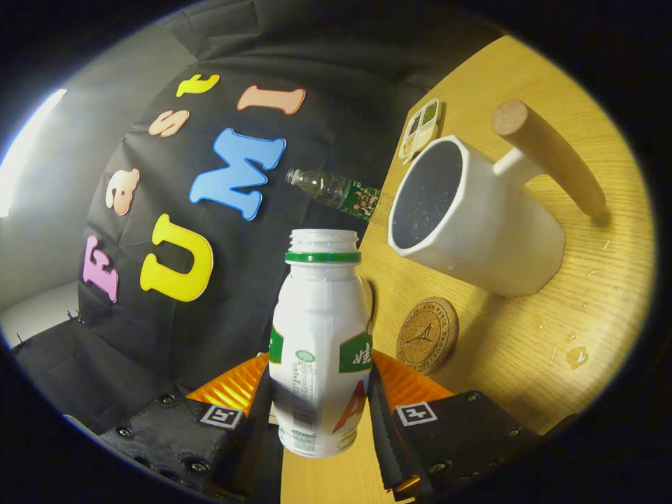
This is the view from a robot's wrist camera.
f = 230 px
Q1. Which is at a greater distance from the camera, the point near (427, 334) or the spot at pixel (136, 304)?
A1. The spot at pixel (136, 304).

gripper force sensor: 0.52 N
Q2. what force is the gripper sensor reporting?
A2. the gripper force sensor reads 0.52 N.

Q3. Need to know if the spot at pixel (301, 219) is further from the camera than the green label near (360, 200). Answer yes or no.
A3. Yes.

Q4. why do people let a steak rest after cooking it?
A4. resting helps the meat hold onto its juices when you cut it.

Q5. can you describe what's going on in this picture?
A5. a gripper with orange fingers is holding a small white bottle over a light wooden table. a big white pitcher with a wooden handle, a round cork-like piece and a clear bottle are nearby. colorful letters are stuck on a black cloth behind it all.

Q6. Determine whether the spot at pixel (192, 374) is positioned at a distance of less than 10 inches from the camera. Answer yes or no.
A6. No.

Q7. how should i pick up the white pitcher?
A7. by its wooden handle, keeping it upright

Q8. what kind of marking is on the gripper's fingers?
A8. each side has a black and white square tag that looks like a fiducial marker.

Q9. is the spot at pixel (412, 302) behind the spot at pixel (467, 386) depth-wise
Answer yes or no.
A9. Yes.

